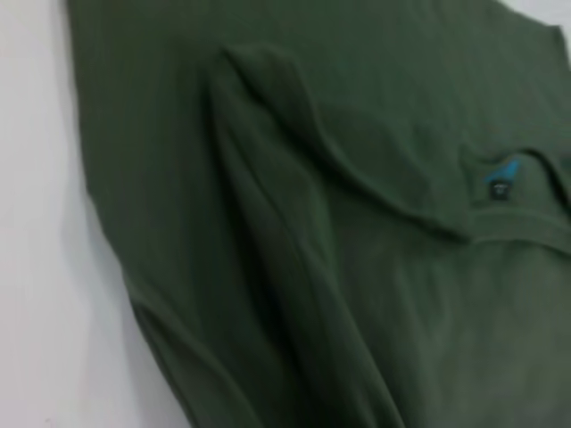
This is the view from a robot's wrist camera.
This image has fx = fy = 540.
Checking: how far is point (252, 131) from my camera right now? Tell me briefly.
Somewhere near 25.8cm.
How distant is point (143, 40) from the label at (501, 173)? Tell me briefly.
26.0cm or so.
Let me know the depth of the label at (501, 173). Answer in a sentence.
The label at (501, 173) sits about 38.4cm away.
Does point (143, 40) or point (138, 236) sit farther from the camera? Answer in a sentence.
Point (143, 40) is farther.
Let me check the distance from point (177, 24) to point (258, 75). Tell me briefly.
Estimated: 4.5cm.
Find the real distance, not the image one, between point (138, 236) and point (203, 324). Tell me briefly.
Around 4.2cm.
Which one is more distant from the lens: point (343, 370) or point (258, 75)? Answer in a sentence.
The more distant is point (258, 75).
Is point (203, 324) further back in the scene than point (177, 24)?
No
